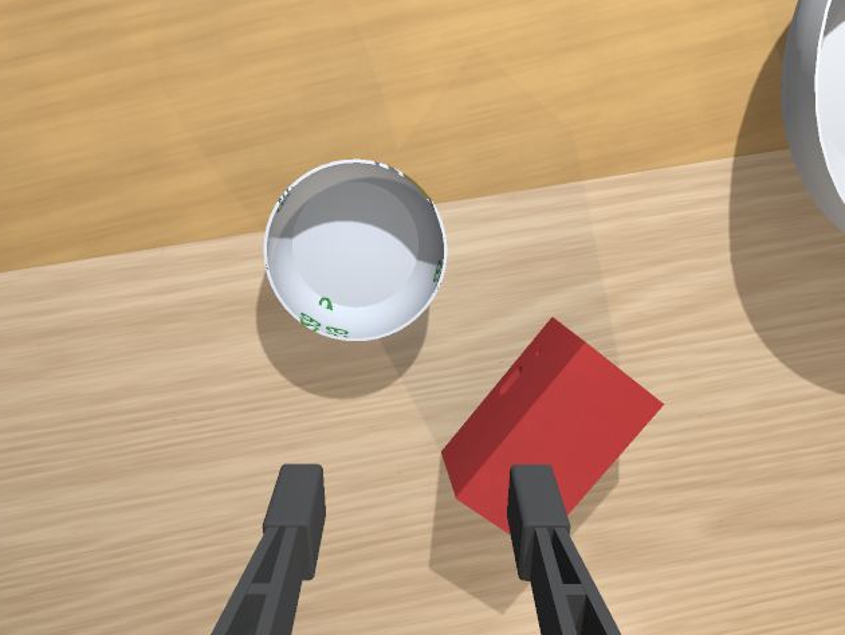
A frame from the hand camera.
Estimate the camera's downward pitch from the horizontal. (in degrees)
74
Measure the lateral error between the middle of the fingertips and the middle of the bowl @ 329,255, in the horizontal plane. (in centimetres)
2.2
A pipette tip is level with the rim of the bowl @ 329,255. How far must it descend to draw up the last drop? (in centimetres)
2.7
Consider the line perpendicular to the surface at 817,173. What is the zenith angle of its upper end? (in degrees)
85
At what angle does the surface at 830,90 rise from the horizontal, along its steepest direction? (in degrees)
0
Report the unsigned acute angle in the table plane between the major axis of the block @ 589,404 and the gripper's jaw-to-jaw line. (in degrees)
52
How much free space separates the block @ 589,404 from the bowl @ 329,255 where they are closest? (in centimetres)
6.9
